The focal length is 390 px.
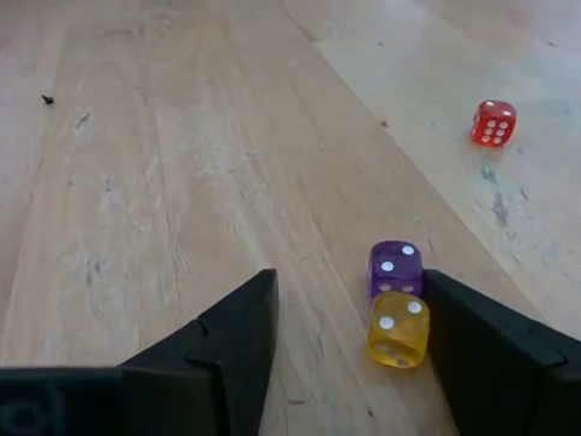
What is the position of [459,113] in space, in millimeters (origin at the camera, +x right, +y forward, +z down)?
(75, 168, -46)

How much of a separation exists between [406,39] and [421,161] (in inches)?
4.41

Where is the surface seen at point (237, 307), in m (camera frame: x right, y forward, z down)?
(-0.011, 0.080, 0.018)

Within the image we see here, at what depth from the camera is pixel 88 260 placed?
0.121 m

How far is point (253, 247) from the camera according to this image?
0.122 meters

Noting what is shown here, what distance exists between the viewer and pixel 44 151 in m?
0.158

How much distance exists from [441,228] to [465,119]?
0.222 feet

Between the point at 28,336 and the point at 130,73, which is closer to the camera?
the point at 28,336

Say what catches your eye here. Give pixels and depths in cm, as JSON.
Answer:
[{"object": "tiny yellow die", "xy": [400, 330], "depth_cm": 8.7}, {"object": "tiny purple die", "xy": [396, 267], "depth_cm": 10.0}, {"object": "tiny red die", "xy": [493, 124], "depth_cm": 14.6}]

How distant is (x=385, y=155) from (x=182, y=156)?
79 mm

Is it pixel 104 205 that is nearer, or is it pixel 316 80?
pixel 104 205

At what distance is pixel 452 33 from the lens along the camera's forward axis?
22.7 cm

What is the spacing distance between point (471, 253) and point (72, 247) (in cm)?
12.4

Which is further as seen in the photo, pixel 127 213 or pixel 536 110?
pixel 536 110

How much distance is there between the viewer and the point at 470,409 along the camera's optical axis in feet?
0.249

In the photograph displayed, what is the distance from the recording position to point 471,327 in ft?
0.244

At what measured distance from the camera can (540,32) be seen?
225 mm

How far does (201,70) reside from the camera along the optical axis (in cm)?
20.0
